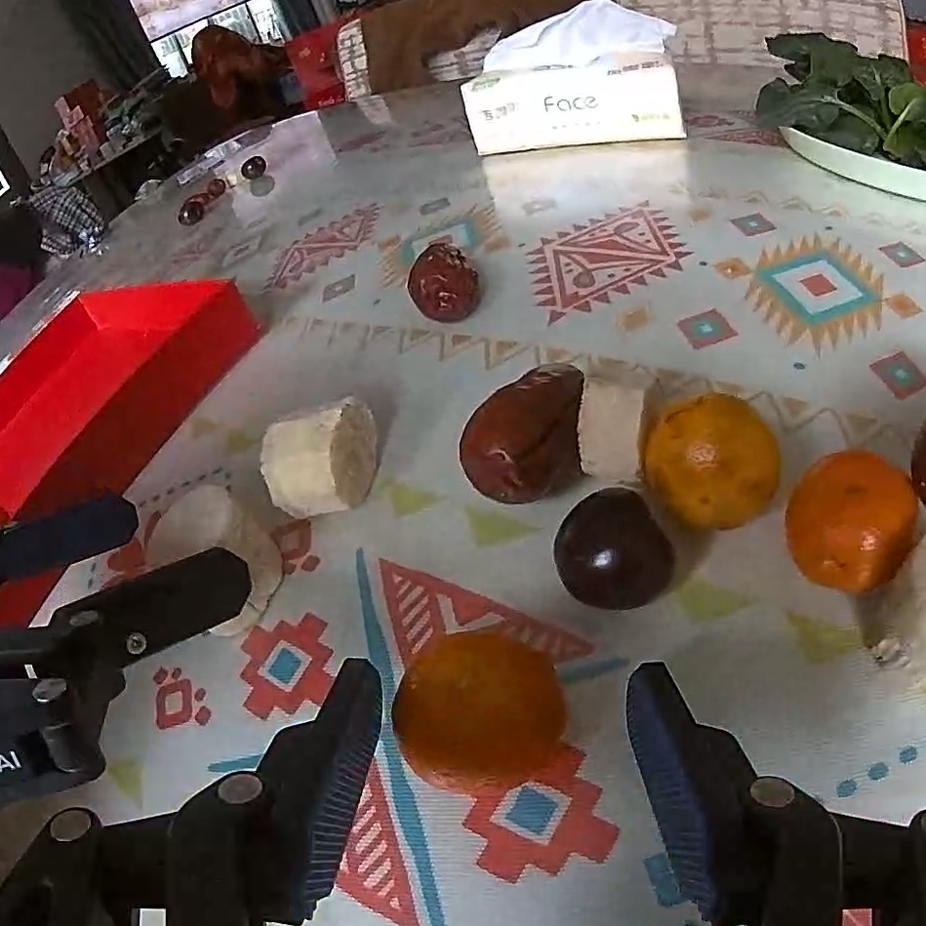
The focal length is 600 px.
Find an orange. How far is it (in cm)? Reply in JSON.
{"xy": [712, 459], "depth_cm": 12.6}
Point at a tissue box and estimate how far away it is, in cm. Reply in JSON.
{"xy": [615, 98], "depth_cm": 29.4}
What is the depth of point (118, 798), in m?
0.14
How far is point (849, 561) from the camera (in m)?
0.11
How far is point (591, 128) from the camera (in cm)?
31.6
